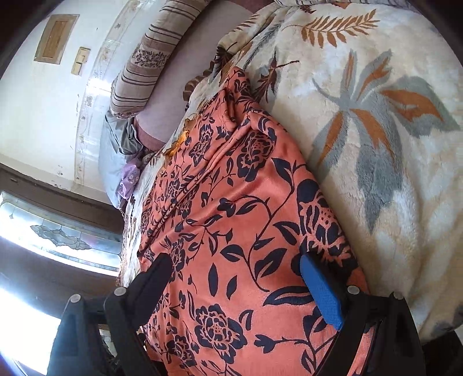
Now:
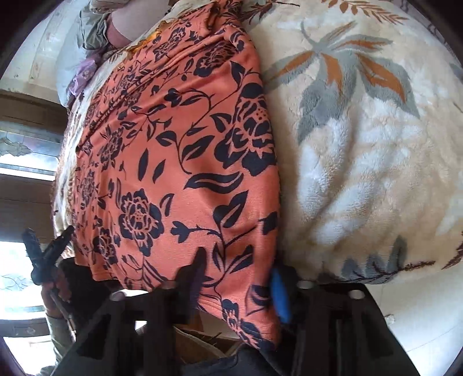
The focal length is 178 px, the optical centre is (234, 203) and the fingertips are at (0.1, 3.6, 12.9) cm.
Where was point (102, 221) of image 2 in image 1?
[176, 329]
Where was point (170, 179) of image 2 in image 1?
[246, 297]
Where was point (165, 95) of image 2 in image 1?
[217, 205]
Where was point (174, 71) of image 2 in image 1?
[217, 174]
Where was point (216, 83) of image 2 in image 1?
[266, 186]
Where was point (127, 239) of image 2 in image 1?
[206, 348]
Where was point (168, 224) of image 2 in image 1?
[251, 337]
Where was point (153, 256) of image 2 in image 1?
[236, 363]
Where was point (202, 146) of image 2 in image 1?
[276, 261]
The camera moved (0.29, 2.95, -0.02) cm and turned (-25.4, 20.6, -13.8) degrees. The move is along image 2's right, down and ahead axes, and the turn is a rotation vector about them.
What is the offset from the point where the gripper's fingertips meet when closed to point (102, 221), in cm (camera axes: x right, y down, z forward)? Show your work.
In image 1: (176, 329)
Lens distortion: too large to triangulate
Depth ≈ 20.2 cm
Right of the camera ≈ -19.0 cm
Down from the camera ≈ 2.5 cm
Offset = (right, down, depth) - fingertips = (-19.0, 2.5, 20.2) - (0.1, 3.6, 12.9) = (-19.1, -1.1, 7.3) cm
Between the fingers? no
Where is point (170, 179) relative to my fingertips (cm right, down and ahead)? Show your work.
In image 1: (246, 297)
Lens distortion: too large to triangulate
Depth ≈ 14.9 cm
Right of the camera ≈ -5.7 cm
Down from the camera ≈ -2.1 cm
Offset = (right, down, depth) - fingertips = (-5.7, -2.1, 14.9) - (0.1, 3.6, 12.9) = (-5.8, -5.7, 2.0) cm
Between the fingers? no
